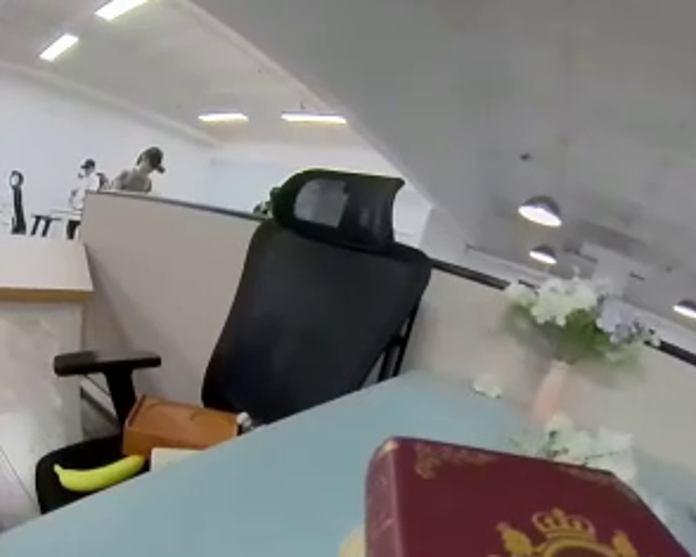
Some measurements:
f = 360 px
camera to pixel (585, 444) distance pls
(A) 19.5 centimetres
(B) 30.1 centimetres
B
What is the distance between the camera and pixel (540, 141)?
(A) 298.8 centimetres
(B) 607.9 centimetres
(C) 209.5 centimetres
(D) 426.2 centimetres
D
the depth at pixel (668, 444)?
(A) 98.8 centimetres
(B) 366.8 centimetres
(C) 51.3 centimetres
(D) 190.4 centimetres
C
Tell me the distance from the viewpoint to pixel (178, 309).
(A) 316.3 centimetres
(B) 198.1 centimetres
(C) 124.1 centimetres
C
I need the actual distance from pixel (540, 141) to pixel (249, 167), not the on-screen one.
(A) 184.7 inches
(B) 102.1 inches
A
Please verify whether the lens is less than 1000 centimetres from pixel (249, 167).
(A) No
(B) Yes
B
